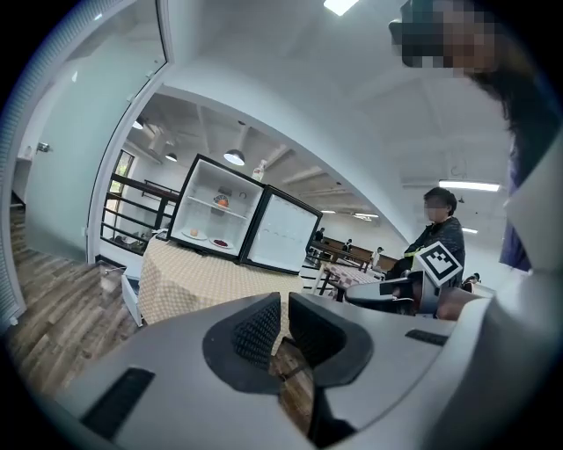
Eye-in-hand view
Based on this photo, what's the distance between pixel (182, 141) and the fridge at (220, 220) in metres? Use a full sentence. Going straight from pixel (182, 141) to the fridge at (220, 220) covers 5.78 metres.
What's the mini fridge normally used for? It keeps food and drinks cold.
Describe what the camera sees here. A fisheye view past a gripper's dark jaws shows an open mini fridge on a cloth-covered table in a bright indoor space, with people in the background and a glass door on the left.
Which is nearer in depth, pixel (263, 141) or the fridge at (220, 220)? Use a full sentence. Checking pixel (263, 141) against the fridge at (220, 220), the one with less depth is the fridge at (220, 220).
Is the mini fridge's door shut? No, its door is wide open.
